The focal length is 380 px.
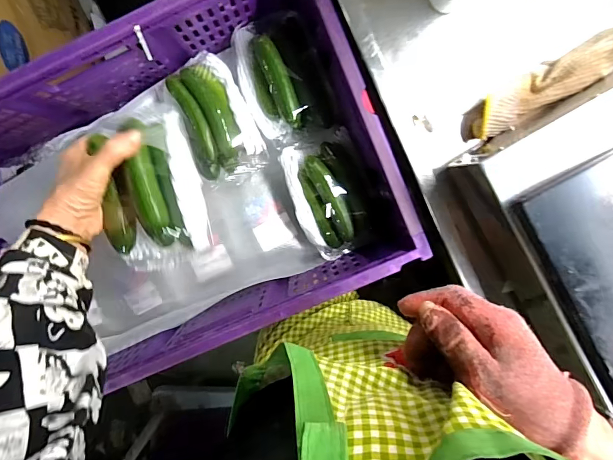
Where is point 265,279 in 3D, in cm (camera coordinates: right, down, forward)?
(-6.7, 7.9, 61.5)

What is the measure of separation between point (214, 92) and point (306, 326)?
339 mm

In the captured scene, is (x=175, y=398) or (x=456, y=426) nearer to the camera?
(x=456, y=426)

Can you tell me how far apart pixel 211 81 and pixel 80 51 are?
0.507ft

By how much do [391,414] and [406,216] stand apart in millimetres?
267

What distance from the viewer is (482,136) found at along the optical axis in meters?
0.425

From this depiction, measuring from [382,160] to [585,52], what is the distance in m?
0.234

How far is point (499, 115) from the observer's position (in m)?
0.417

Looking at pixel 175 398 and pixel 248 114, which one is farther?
pixel 175 398

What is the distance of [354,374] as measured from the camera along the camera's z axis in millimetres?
279

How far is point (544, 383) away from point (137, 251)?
40.6 centimetres

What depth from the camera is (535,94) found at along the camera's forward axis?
41.4cm

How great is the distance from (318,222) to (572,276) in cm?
30.3

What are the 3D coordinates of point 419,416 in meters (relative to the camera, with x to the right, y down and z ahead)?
(0.070, 0.116, 0.238)

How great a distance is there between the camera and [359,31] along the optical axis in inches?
16.40

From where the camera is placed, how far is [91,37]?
0.425 meters

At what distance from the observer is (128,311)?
2.012ft

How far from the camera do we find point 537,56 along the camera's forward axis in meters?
0.447

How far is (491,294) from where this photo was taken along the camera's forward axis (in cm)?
49.1

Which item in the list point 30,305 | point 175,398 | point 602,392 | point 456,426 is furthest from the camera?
point 175,398

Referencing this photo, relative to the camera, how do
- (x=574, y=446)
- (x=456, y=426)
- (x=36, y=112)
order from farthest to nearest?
(x=36, y=112) > (x=574, y=446) > (x=456, y=426)

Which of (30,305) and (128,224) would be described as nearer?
(30,305)

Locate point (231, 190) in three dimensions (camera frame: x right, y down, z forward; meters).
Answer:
(-0.118, -0.062, 0.598)
